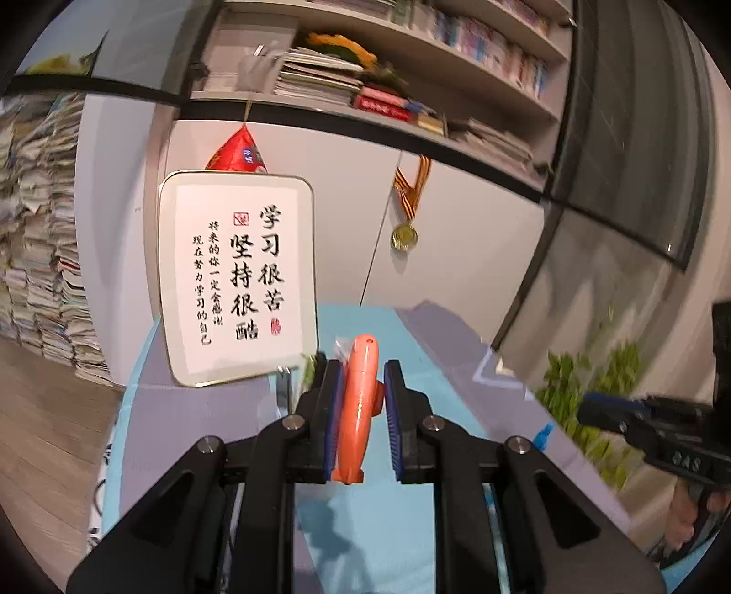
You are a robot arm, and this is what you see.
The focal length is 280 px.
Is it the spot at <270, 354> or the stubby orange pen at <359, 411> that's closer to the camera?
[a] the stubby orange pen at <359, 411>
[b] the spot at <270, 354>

[a]

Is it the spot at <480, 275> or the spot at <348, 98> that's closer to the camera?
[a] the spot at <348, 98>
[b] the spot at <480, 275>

[a]

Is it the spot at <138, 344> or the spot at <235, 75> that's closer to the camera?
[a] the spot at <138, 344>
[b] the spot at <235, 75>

[b]

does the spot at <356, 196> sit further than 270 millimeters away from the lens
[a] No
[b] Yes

[b]

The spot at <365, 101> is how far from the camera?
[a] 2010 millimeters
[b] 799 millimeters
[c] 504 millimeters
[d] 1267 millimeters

[c]

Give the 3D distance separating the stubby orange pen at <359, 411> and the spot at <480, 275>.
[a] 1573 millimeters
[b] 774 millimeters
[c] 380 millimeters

[b]

